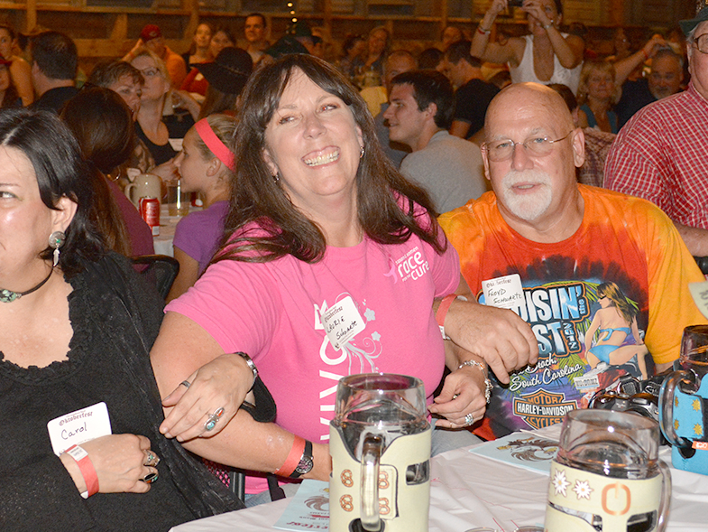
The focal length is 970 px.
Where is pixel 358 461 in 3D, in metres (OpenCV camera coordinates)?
(0.01, 0.25, 1.27)

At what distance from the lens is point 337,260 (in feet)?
6.77

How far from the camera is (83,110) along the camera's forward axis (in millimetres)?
3431

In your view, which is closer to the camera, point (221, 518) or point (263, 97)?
point (221, 518)

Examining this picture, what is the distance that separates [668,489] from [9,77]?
22.0 feet

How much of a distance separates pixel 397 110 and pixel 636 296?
120 inches

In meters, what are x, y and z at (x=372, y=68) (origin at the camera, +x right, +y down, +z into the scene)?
(0.19, -1.95, 9.49)

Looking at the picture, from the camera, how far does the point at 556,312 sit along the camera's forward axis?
2.42m

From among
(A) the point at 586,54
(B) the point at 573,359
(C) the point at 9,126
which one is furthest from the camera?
(A) the point at 586,54

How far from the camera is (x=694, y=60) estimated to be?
3.38 metres

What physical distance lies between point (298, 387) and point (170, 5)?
9759 mm

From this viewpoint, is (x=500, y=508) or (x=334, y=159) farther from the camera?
(x=334, y=159)

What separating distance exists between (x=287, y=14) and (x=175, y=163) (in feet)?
22.9

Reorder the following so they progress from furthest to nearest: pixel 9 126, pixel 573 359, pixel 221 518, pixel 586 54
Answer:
1. pixel 586 54
2. pixel 573 359
3. pixel 9 126
4. pixel 221 518

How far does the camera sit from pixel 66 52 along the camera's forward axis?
586cm

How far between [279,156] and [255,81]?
0.18m

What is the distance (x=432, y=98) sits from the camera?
524cm

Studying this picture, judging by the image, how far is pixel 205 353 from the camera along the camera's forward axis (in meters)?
1.76

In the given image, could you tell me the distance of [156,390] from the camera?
1.88 metres

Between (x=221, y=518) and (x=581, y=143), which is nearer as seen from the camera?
(x=221, y=518)

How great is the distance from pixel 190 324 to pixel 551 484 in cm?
81

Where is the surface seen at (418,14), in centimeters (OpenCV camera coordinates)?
(90, -348, 1326)

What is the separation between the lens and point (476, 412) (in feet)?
6.55
